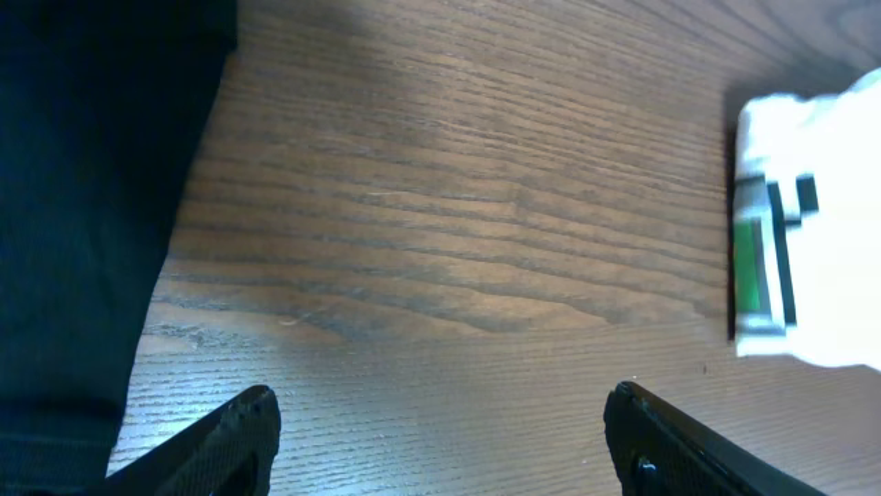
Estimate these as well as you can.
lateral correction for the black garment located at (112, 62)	left
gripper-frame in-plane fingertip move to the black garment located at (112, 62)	122mm to the left, 62mm up
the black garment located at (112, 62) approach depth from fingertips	107mm
